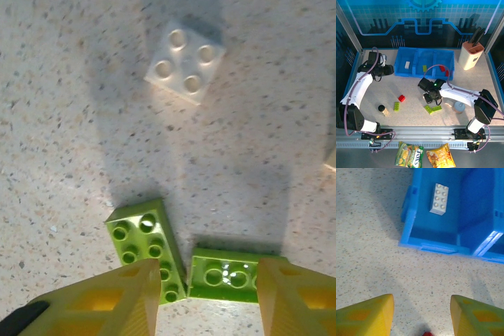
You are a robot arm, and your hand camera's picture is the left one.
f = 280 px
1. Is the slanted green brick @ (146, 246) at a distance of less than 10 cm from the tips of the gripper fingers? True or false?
True
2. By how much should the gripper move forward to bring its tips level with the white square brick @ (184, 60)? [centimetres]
8.0 cm
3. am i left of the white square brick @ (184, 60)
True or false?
False
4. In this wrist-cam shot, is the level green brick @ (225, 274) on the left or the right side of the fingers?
Right
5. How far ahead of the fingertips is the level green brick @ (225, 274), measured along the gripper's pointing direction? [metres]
0.060 m
